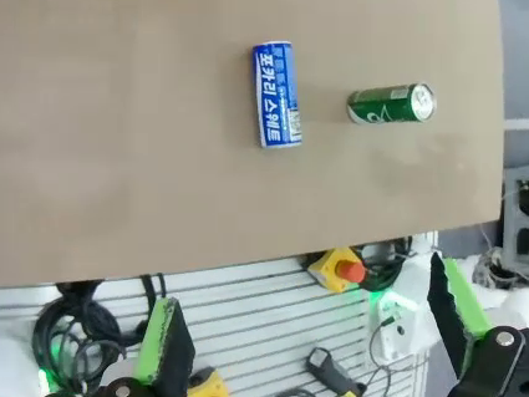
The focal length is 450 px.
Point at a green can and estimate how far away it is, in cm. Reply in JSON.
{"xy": [403, 102], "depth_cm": 58.2}
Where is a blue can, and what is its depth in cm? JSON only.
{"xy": [273, 59], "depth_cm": 55.2}
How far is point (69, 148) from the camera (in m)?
0.47
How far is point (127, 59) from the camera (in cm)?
49.8
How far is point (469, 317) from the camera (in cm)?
10.1
